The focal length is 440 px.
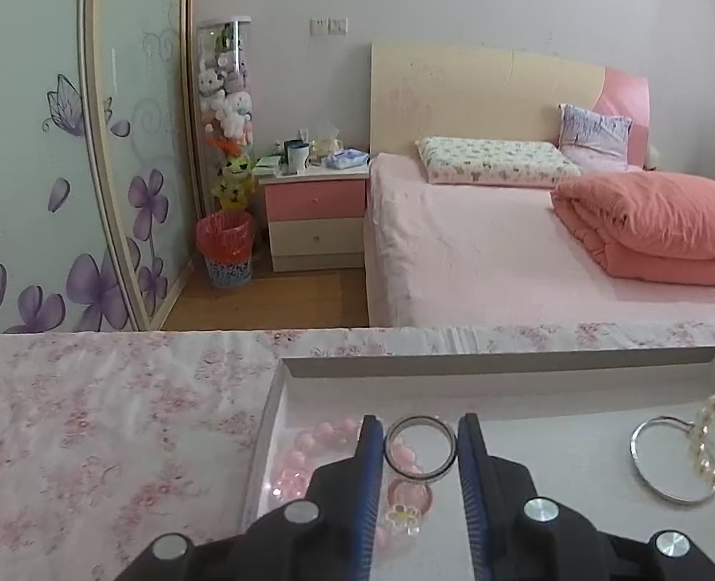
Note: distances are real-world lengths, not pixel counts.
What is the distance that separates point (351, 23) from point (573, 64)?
3.621ft

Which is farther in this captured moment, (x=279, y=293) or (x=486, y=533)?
(x=279, y=293)

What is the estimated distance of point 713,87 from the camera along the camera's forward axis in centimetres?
180.1

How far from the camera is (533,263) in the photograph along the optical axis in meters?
1.111

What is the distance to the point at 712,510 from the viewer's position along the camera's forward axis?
0.547 ft

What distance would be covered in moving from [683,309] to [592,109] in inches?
56.58

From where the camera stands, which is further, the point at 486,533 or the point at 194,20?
the point at 194,20

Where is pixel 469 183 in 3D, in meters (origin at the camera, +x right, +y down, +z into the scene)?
(0.432, -0.428, 1.660)

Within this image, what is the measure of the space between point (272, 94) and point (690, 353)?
81.89 inches

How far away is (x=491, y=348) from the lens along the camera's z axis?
1.051ft

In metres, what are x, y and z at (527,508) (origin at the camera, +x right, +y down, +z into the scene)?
(0.030, 0.040, 0.069)

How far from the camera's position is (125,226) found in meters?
1.418

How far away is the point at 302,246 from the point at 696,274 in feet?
5.105

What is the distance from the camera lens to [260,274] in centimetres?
202.0

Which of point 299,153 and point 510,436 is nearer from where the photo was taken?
point 510,436

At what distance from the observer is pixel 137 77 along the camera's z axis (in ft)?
4.556

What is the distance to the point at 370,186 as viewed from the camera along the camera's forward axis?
5.985 ft

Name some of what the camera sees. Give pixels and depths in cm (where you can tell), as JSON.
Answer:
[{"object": "nightstand", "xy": [316, 215], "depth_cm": 188.4}, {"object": "bed", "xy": [565, 257], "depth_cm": 114.1}, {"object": "pink bead bracelet", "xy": [308, 459]}, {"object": "thin silver bangle", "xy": [664, 464]}, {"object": "pink floral cloth", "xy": [52, 464]}, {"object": "grey tray", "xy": [494, 368], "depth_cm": 26.3}]
